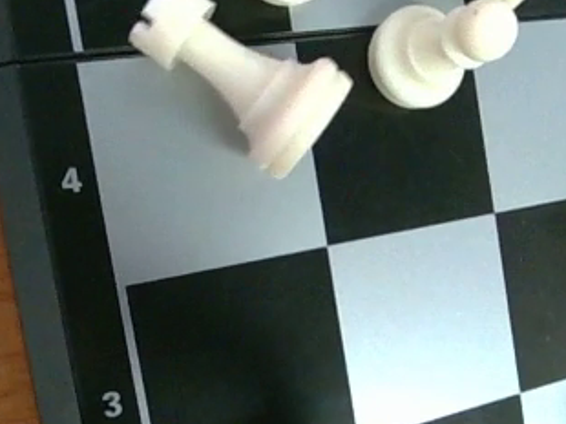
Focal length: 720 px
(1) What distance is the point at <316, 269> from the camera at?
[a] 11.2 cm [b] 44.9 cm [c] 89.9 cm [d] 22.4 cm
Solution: a
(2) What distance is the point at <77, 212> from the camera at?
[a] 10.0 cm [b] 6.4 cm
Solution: a
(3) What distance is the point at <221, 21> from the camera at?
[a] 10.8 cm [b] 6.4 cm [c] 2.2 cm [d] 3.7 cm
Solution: a
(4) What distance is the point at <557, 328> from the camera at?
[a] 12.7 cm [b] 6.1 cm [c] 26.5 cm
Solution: a
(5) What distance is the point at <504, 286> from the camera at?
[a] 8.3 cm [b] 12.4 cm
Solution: b
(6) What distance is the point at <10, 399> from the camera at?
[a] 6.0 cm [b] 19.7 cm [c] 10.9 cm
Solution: c
